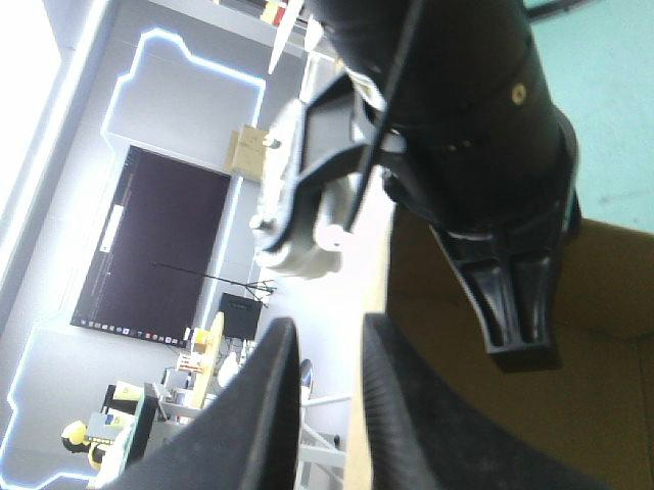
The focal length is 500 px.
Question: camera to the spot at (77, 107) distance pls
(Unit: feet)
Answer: Relative to the camera, the spot at (77, 107) sits at a depth of 19.2 ft.

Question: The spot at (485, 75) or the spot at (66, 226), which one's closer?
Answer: Of the spot at (66, 226) and the spot at (485, 75), the lower depth value goes to the spot at (485, 75).

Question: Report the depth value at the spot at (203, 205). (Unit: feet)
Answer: The distance from the camera to the spot at (203, 205) is 19.9 ft.

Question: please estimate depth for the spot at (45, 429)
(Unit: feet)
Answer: Judging by eye, the spot at (45, 429) is 16.7 ft from the camera.

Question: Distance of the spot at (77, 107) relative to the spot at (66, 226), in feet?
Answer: The spot at (77, 107) lies at a distance from the spot at (66, 226) of about 4.5 ft.

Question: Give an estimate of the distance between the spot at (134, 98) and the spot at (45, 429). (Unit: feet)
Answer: Taking depth into account, the spot at (134, 98) and the spot at (45, 429) are 12.1 ft apart.

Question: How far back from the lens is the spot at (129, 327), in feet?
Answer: In camera coordinates, the spot at (129, 327) has a depth of 18.2 ft.

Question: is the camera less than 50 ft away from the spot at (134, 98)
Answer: yes

